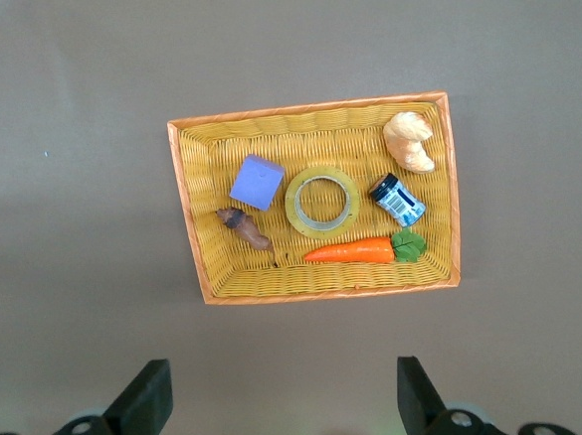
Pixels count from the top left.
If one sentence says the jar is not left of centre and another says the jar is not right of centre, which sentence is wrong, the first or the second?

the second

Using only one horizontal arrow key, which one, left or right, walks a crosshair from the block at 257,181 onto the jar?

right

